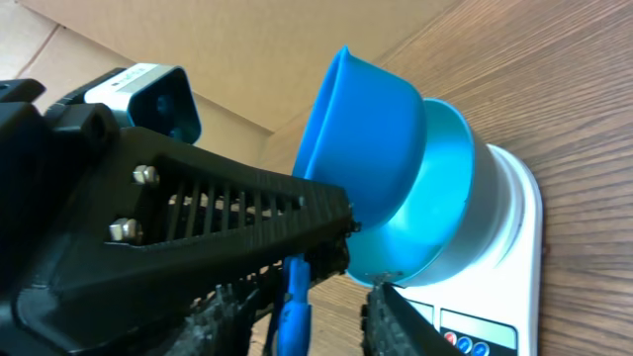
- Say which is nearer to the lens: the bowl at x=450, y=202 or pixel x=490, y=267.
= pixel x=490, y=267
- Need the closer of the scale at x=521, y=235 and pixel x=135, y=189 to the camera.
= pixel x=135, y=189
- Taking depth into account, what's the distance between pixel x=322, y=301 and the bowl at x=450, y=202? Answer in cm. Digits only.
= 25.6
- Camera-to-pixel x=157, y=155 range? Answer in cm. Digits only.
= 9.9
